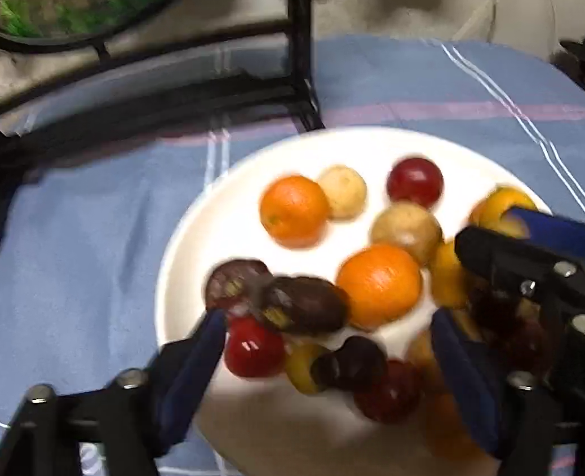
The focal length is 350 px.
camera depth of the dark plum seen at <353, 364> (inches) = 5.4
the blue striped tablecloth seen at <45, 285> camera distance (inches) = 8.4
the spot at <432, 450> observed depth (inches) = 4.9
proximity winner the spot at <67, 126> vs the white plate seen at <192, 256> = white plate seen at <192, 256>
